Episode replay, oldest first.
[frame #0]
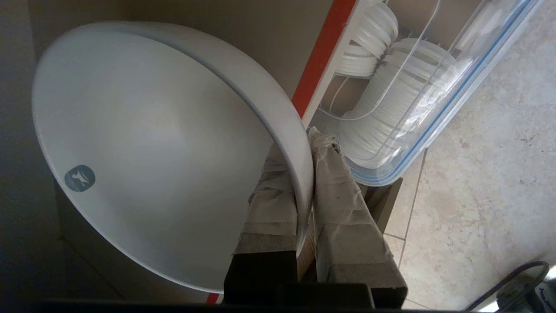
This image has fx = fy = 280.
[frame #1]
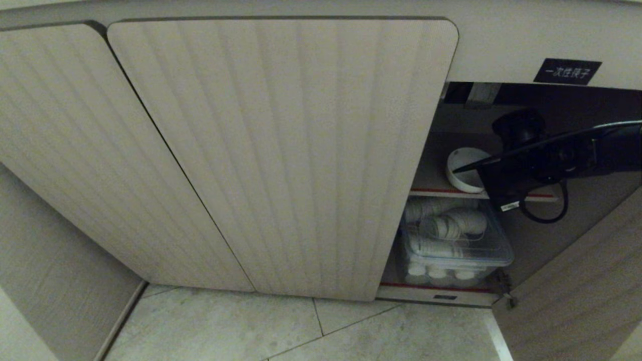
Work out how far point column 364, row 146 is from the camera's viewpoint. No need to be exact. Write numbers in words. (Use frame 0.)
thirty-five centimetres

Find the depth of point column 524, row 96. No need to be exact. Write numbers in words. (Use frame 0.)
forty-eight centimetres

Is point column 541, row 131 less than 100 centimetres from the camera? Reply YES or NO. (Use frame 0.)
YES

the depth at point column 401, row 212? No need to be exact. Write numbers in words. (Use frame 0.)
sixty-eight centimetres

